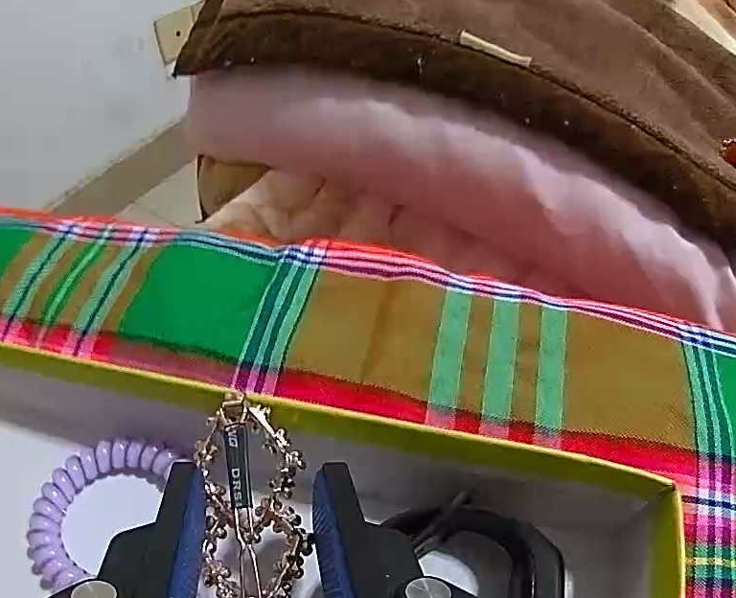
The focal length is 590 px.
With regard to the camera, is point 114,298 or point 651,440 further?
point 114,298

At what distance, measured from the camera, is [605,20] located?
0.341m

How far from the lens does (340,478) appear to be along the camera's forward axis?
113 millimetres

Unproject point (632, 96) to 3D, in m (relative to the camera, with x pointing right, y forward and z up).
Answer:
(0.155, 0.300, 0.115)

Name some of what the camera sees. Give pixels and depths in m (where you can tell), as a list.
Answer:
- black band (508, 555)
- gold jewelled hair clip (249, 517): 0.126 m

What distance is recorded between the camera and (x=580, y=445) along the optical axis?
0.157 metres

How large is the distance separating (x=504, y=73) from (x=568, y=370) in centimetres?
17.7

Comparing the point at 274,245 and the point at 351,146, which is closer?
the point at 274,245

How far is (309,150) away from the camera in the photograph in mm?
330

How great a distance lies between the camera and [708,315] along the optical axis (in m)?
0.265

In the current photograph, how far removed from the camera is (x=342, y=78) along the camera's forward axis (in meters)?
0.316

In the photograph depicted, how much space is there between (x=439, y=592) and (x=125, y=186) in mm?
1106

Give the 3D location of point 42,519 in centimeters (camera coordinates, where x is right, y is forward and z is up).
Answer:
(-8.8, 13.6, -6.1)

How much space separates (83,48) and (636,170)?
2.982ft

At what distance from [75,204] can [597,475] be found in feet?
3.423

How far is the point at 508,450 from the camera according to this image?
4.89 inches

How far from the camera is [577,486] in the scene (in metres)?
0.123

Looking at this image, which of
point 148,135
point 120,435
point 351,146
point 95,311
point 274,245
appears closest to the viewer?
point 120,435
